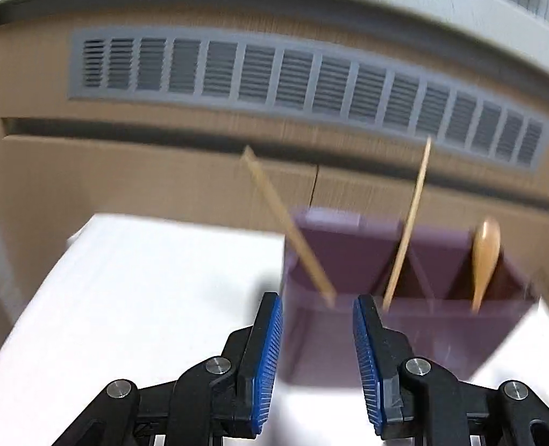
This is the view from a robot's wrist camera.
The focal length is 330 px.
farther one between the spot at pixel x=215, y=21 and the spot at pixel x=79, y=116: The spot at pixel x=79, y=116.
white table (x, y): x=142, y=292
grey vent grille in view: 1.
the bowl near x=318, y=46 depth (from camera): Not in this picture.
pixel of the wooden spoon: x=484, y=256
